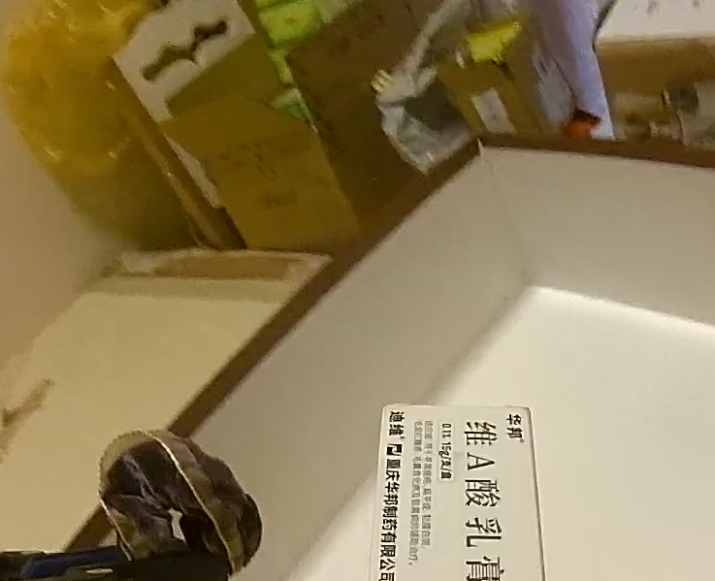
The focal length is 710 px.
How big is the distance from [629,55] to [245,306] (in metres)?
0.82

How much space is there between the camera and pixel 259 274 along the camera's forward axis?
1200 mm

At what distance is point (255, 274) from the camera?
1.20 meters

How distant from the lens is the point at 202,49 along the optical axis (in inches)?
51.98

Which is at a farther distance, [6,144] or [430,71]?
[6,144]

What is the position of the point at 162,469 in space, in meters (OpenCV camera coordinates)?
(-0.052, 0.045, 0.183)

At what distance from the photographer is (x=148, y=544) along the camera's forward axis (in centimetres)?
17.9

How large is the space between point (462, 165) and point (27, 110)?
3.867 ft

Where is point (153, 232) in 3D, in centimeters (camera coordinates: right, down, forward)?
(-42.5, -13.5, 148.7)

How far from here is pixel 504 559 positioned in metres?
0.12

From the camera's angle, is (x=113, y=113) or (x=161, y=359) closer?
(x=161, y=359)

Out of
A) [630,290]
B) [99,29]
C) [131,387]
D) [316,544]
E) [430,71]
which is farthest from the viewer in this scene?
[99,29]

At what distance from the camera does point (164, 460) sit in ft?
0.60

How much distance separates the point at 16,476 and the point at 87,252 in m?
0.58

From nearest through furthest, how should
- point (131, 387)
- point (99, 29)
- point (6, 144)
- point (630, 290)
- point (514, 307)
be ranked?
point (630, 290)
point (514, 307)
point (131, 387)
point (99, 29)
point (6, 144)

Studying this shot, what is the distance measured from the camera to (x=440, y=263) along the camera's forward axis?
1.289 feet

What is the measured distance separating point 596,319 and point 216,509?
287 millimetres

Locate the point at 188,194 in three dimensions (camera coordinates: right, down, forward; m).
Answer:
(-0.304, -0.182, 1.288)

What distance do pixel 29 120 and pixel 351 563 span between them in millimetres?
1262

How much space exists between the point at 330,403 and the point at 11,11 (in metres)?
1.34

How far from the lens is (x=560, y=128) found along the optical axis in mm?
1030

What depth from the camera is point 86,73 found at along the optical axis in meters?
1.22
